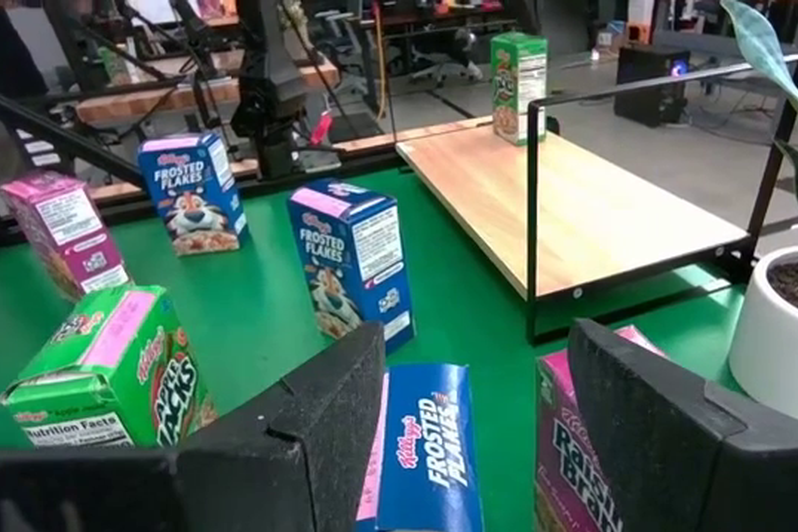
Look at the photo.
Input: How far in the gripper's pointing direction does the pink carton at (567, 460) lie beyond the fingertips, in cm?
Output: Roughly 4.7 cm.
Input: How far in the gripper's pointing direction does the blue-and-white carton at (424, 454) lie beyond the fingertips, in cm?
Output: Roughly 1.7 cm.
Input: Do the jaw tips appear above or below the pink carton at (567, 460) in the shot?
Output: Above.
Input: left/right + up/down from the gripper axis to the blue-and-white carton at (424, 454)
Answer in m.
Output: 0.016 m left, then 0.046 m down.
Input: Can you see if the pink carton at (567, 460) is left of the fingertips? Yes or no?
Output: No.
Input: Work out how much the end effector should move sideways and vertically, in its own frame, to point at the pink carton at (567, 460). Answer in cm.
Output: 3.6 cm right, then 7.5 cm down.
